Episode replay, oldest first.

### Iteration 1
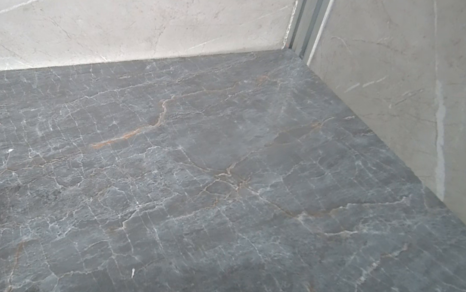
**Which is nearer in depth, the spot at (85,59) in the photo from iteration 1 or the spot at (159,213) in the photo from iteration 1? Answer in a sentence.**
From the camera's viewpoint, the closer of the spot at (85,59) in the photo from iteration 1 and the spot at (159,213) in the photo from iteration 1 is the spot at (159,213) in the photo from iteration 1.

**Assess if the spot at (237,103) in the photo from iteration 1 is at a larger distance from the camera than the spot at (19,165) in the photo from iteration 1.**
yep


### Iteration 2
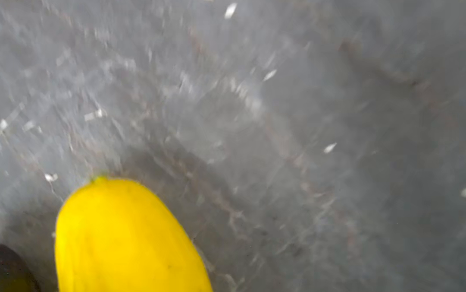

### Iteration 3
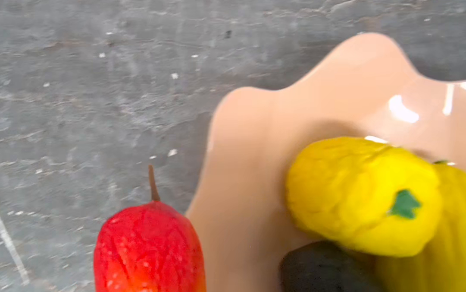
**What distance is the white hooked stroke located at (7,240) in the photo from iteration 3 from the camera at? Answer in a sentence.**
Looking through the camera, the white hooked stroke located at (7,240) in the photo from iteration 3 is about 18 centimetres away.

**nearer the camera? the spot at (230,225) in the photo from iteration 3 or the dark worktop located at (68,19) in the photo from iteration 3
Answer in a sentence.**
In the depth comparison of the spot at (230,225) in the photo from iteration 3 and the dark worktop located at (68,19) in the photo from iteration 3, the closer one is the spot at (230,225) in the photo from iteration 3.

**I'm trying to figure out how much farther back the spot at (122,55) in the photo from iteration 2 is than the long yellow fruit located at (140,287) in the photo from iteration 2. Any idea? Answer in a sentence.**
How much farther the spot at (122,55) in the photo from iteration 2 is than the long yellow fruit located at (140,287) in the photo from iteration 2 from the camera: 5 centimetres.

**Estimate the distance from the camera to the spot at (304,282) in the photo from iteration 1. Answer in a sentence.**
Measured from the camera, the spot at (304,282) in the photo from iteration 1 is 21 centimetres away.

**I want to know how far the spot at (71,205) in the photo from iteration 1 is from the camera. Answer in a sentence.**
The picture puts the spot at (71,205) in the photo from iteration 1 at a depth of 21 centimetres.

